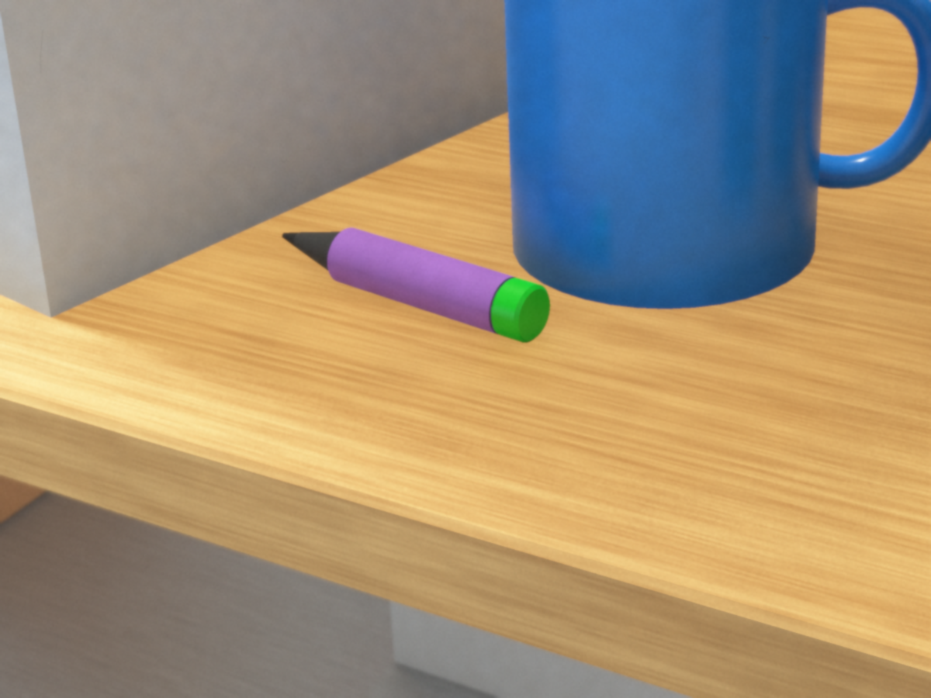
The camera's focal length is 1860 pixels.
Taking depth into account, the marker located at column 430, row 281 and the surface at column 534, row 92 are 6.0 centimeters apart.
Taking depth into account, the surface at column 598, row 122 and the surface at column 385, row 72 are 12.9 centimeters apart.
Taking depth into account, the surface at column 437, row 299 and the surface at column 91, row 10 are 12.6 centimeters apart.
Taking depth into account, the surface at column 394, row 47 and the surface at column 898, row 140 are 17.1 centimeters apart.
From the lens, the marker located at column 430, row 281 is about 52.0 centimeters away.
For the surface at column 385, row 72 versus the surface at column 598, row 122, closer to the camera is the surface at column 598, row 122.
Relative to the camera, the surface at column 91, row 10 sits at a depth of 51.8 centimeters.
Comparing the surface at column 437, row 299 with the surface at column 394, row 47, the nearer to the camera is the surface at column 437, row 299.
